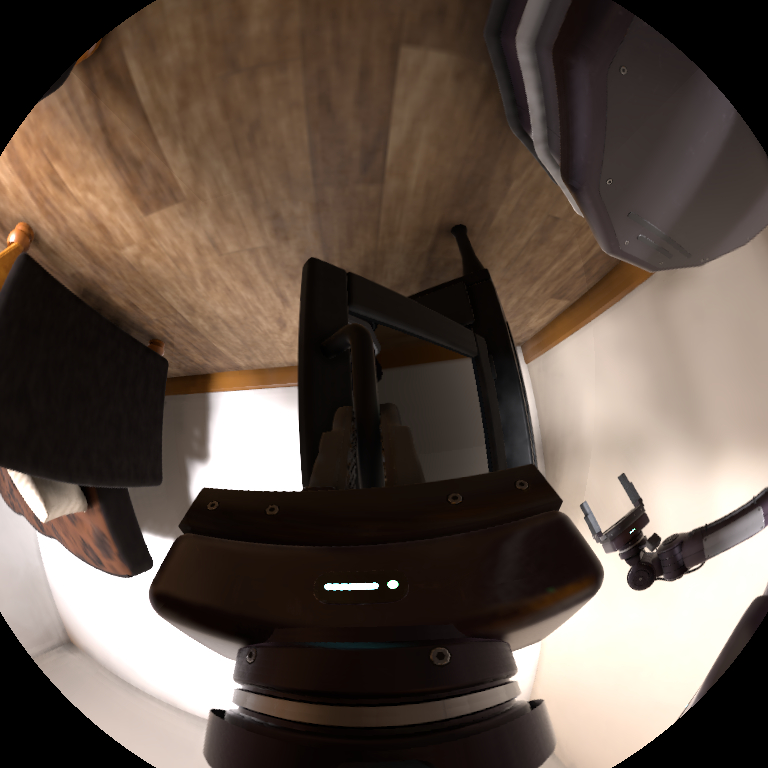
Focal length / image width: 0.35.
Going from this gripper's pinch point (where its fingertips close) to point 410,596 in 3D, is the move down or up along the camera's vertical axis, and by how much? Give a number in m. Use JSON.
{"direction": "down", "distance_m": 0.020}

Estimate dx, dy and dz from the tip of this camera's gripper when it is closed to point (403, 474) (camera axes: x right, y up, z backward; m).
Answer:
(0.017, -0.012, 0.066)

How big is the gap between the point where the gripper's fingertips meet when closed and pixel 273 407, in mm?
1143

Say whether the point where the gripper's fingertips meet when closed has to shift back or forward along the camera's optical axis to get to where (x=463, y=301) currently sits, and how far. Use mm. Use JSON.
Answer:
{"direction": "forward", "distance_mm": 279}

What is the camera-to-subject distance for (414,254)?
0.597 metres

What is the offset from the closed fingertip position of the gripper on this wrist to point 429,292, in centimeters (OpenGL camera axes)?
(9.8, 19.9, -33.6)

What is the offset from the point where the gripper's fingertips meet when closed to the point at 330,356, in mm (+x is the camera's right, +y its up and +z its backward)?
(-28, 41, -24)

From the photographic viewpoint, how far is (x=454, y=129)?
0.281 meters

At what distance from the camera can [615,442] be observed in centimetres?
66.9

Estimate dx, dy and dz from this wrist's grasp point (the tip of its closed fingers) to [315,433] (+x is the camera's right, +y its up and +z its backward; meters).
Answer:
(-0.034, -0.010, -0.004)

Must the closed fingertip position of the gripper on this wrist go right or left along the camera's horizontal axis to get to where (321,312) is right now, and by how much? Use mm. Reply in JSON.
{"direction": "left", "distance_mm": 37}

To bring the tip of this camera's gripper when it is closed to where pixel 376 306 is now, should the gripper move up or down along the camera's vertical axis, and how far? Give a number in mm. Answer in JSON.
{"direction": "up", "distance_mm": 93}

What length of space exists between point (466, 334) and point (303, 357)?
25.2 centimetres

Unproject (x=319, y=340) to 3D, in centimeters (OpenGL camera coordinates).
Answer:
(-4.6, 3.1, -18.7)

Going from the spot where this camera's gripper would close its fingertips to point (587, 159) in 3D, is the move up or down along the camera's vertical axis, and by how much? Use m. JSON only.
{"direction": "up", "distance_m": 0.209}

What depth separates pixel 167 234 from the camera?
381mm

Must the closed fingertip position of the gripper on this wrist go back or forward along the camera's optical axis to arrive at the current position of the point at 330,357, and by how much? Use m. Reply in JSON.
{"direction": "forward", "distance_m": 0.026}

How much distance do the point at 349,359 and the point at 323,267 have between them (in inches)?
3.26

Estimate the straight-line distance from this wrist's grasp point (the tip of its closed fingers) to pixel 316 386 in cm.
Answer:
4.3

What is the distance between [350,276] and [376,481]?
177mm
